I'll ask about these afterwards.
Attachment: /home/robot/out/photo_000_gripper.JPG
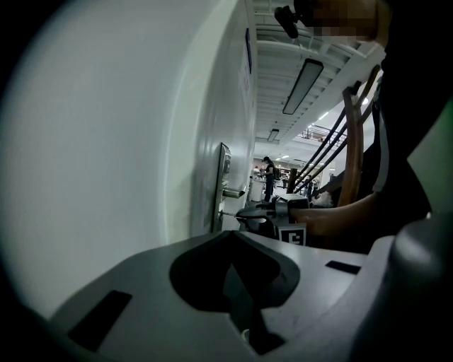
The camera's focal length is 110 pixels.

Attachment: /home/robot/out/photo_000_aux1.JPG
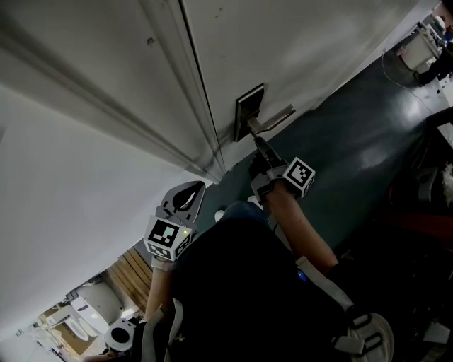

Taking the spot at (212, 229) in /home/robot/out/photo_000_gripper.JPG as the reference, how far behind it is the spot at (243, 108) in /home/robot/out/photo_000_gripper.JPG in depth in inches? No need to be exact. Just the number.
8
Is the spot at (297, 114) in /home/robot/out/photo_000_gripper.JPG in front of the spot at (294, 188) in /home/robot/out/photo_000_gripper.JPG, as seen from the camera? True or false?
true
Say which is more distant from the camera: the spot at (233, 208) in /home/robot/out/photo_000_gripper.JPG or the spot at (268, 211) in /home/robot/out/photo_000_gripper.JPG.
spot at (233, 208) in /home/robot/out/photo_000_gripper.JPG
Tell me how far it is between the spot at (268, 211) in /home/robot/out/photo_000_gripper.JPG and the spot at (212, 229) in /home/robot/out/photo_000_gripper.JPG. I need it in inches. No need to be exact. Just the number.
6
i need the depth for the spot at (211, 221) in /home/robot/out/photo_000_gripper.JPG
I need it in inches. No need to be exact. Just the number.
11
